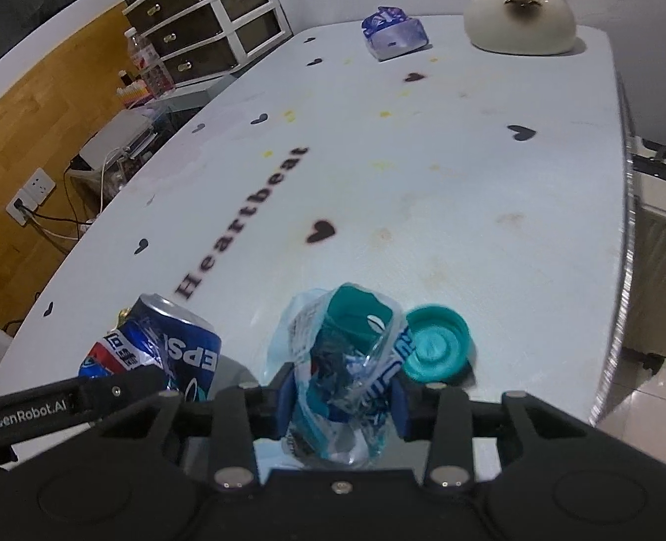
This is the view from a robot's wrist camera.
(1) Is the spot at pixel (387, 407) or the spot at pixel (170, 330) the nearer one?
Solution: The spot at pixel (387, 407).
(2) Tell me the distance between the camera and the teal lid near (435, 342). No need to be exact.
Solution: About 222 mm.
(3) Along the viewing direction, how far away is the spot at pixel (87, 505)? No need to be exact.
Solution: About 40 mm.
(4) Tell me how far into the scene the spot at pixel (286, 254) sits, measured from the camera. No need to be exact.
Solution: About 324 mm.
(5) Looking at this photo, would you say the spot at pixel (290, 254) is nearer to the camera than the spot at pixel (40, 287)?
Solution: Yes.
